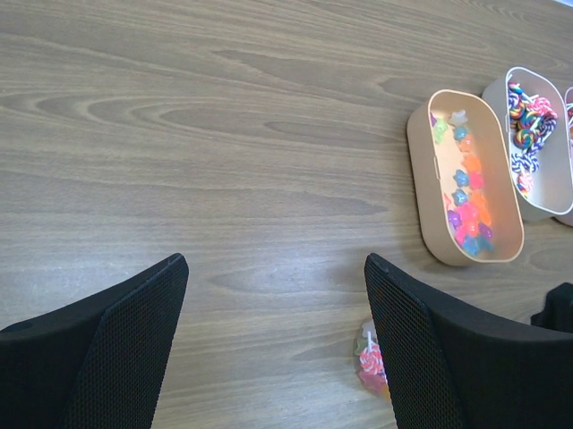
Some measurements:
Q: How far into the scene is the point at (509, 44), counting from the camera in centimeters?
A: 51.6 centimetres
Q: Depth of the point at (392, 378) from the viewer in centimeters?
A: 11.2 centimetres
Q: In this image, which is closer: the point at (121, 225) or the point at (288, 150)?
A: the point at (121, 225)
